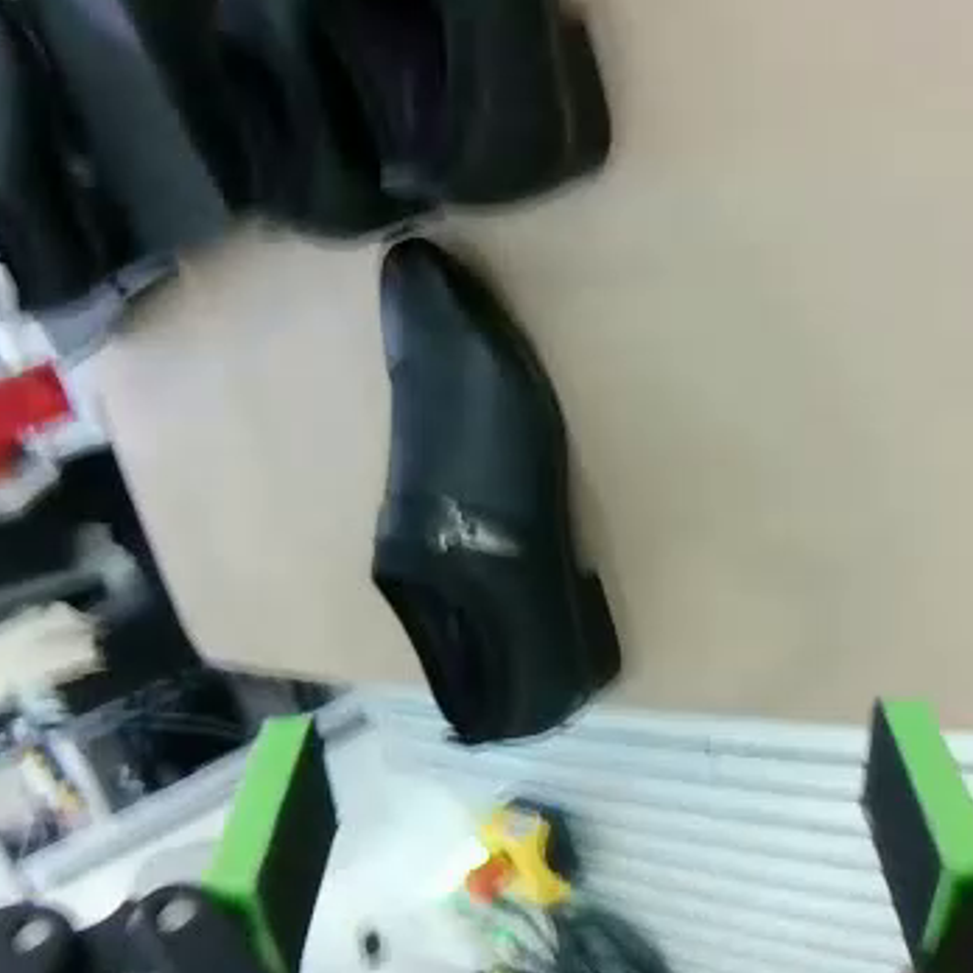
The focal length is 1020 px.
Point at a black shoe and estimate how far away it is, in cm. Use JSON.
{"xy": [479, 574], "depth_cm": 49.9}
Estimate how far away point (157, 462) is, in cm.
97.0
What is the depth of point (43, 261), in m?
0.630
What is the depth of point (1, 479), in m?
1.848
